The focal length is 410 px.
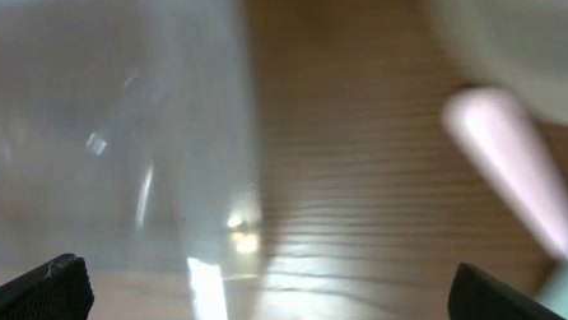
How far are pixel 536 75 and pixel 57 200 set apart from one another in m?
0.246

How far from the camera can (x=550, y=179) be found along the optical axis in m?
0.178

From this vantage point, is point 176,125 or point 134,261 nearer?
point 176,125

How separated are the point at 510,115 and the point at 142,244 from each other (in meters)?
0.191

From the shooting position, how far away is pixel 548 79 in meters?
0.171

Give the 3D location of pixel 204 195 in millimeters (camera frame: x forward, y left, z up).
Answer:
(212, 41, -18)

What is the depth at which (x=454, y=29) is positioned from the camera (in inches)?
6.76

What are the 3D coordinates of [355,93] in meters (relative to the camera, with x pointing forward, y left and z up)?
(0.186, -0.032, 0.030)

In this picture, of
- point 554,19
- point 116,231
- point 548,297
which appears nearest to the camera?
point 554,19

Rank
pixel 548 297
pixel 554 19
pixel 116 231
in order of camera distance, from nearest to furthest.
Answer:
pixel 554 19
pixel 548 297
pixel 116 231

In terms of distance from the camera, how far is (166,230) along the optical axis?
0.222 meters

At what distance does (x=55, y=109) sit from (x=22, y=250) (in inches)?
3.71

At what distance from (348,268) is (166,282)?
0.101 meters

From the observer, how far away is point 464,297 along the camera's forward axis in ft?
0.296

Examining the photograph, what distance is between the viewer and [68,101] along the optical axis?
0.211 meters

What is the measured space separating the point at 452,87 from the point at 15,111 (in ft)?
0.733

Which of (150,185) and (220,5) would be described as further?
(150,185)

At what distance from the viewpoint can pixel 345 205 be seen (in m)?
0.200

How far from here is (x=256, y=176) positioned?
204 mm

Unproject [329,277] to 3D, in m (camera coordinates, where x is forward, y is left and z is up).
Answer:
(0.212, -0.022, -0.059)

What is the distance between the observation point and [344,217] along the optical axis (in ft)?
0.663

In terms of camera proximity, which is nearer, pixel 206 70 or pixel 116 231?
pixel 206 70

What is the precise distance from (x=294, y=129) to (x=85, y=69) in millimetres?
112
